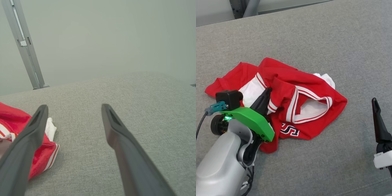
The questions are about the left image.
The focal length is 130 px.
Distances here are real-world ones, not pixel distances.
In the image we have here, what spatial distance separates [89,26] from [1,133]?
2.039ft

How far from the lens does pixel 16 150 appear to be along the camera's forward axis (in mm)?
60

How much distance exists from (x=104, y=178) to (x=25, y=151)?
15.3cm

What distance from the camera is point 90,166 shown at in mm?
195

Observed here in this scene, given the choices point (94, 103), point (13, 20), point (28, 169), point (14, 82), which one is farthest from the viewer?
point (14, 82)

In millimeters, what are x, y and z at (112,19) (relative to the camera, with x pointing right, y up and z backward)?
(69, 370, -649)

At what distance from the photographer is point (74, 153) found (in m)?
0.211

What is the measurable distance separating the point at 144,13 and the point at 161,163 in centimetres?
68.3

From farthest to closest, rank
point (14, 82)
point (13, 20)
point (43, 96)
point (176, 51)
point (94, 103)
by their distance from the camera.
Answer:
point (176, 51) → point (14, 82) → point (13, 20) → point (43, 96) → point (94, 103)

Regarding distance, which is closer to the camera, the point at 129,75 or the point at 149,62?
the point at 129,75

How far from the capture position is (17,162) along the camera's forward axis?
55 millimetres

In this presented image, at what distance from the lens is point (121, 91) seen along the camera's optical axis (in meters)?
0.367

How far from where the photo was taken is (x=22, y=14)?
53.8cm

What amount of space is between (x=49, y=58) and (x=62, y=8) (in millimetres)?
237

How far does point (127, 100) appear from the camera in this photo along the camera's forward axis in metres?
0.330

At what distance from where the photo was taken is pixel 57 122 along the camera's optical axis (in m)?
0.267

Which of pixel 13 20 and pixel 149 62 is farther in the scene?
pixel 149 62

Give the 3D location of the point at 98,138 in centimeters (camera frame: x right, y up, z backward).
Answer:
(0.0, -7.1, -23.6)

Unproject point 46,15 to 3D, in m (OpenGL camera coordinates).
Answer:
(-0.230, 0.379, -0.570)

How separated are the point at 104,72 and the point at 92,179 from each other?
0.656m

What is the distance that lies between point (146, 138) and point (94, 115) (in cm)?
10.2

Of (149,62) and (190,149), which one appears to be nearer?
(190,149)

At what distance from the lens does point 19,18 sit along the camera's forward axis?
1.783ft
